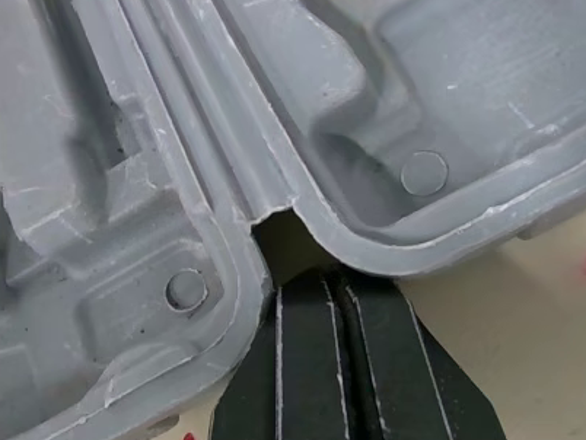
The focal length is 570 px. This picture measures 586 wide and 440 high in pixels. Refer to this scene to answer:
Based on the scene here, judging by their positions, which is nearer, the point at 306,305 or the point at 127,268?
the point at 306,305

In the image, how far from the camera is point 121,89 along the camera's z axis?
10.3 cm

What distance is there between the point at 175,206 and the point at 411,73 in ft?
0.159

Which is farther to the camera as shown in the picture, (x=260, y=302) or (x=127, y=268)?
(x=127, y=268)

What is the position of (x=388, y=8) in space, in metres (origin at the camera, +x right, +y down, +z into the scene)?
(0.017, -0.039, 0.108)

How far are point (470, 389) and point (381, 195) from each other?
0.128 feet

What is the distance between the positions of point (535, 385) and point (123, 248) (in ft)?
0.249

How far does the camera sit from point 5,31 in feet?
0.390

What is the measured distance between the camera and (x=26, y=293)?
0.362ft

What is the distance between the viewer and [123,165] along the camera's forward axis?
106mm

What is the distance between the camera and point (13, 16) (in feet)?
0.394

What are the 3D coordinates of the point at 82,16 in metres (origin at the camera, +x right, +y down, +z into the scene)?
(-0.040, -0.039, 0.111)

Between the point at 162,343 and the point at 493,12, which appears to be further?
the point at 493,12

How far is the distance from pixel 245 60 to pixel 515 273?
0.188ft

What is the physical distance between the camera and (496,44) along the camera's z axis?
104 mm

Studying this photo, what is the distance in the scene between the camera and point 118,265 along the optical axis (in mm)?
107

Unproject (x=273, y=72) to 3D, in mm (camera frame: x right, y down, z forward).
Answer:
(-3, -24, 97)

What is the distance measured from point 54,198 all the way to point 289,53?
48mm

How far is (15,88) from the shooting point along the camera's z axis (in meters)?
0.112

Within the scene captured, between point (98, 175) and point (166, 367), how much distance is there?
4.4 centimetres

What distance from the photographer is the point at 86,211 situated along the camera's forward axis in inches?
3.93
